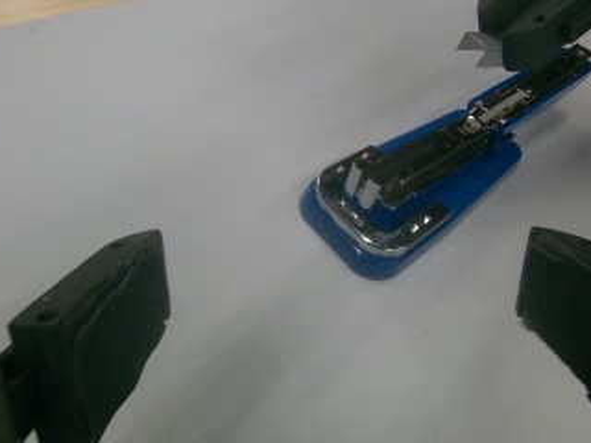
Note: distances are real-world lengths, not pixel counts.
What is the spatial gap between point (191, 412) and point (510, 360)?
0.416 feet

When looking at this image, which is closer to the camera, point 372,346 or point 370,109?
point 372,346

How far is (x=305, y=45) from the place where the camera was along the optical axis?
27.9 cm

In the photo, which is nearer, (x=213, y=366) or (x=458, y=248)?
(x=213, y=366)

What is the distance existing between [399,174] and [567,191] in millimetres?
129

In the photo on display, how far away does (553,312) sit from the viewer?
7.3cm

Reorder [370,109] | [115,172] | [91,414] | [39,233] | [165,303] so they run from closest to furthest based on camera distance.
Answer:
[91,414] < [165,303] < [39,233] < [115,172] < [370,109]

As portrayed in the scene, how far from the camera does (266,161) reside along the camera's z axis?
8.19 inches

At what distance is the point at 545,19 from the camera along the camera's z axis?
0.139 meters

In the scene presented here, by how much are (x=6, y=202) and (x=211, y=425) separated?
128 millimetres

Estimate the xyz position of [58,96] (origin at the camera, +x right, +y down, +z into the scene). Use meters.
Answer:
(-0.126, -0.066, 0.213)

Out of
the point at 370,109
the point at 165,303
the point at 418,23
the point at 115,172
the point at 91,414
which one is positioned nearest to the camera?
the point at 91,414

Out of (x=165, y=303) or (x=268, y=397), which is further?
(x=268, y=397)

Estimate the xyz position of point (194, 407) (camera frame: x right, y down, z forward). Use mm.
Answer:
(-34, 63, 136)

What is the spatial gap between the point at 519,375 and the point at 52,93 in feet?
0.859

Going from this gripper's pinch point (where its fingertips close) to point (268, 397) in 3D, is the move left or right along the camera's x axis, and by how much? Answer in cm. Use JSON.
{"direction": "left", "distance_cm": 2.1}

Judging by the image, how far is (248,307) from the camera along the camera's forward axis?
0.160 meters

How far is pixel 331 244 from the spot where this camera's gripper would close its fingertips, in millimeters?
67

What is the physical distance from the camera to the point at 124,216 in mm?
176

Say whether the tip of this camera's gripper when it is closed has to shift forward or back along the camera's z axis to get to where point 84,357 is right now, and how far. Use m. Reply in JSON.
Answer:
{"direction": "back", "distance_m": 0.048}

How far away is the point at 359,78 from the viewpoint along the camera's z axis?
265mm

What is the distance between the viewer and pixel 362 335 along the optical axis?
0.160 meters

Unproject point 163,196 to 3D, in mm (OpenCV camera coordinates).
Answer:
(-61, -11, 186)

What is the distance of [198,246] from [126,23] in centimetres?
18.0

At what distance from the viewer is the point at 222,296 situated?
161mm

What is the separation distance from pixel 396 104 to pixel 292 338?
0.552ft

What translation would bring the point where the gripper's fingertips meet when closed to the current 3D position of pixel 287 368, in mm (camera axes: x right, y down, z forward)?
(-15, 47, 35)
